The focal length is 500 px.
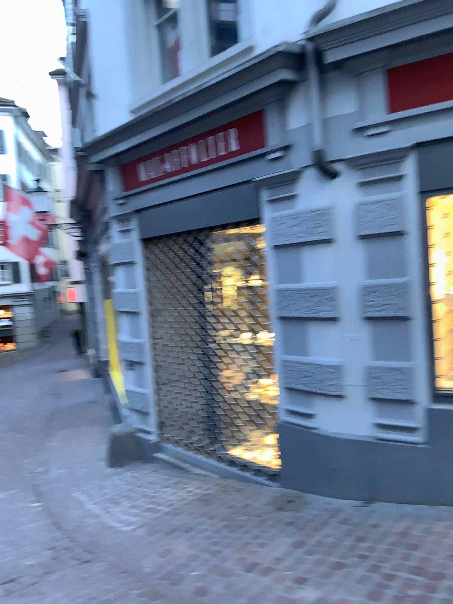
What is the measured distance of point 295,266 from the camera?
368cm

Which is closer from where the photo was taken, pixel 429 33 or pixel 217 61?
pixel 429 33

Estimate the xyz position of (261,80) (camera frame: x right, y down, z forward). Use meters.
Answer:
(0.25, -1.49, 3.48)

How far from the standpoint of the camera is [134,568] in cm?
305

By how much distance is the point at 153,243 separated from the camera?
4.80 metres

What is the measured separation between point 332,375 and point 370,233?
102 cm

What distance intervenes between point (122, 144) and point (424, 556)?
411 cm

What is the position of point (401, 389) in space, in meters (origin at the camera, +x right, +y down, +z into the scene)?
(1.16, 0.62, 3.32)

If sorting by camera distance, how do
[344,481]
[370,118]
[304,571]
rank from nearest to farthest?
[304,571], [370,118], [344,481]

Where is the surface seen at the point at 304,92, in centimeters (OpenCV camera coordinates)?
(55, -142, 350)

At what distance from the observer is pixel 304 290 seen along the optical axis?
3.63m

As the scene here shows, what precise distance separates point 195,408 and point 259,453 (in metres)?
0.76

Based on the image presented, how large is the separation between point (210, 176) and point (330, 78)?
49.6 inches

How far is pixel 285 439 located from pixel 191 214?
2.08 metres

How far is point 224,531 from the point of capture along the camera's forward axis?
131 inches

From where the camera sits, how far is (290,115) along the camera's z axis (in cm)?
359

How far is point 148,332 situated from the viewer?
4.94 meters

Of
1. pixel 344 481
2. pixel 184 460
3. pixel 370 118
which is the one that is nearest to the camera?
pixel 370 118

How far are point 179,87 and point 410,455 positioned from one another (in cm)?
346

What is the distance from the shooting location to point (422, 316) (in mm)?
3223

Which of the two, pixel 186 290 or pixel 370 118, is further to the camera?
pixel 186 290

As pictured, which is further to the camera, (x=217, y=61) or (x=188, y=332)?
(x=188, y=332)

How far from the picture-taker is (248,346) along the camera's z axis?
14.5 feet
